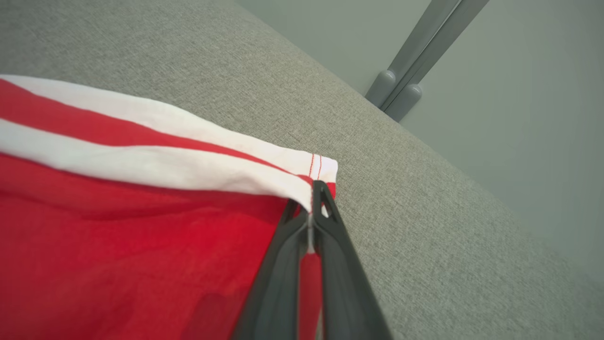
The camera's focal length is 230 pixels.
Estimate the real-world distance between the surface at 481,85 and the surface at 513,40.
I'd say 77 mm.
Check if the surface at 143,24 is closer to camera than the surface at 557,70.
yes
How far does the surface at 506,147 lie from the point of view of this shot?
426 mm from the camera.
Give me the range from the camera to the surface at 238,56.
It's roughly 181 mm from the lens.
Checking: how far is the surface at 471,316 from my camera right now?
About 140 mm.
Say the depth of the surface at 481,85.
Roughly 393 mm from the viewpoint.
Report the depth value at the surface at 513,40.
333 mm or so.
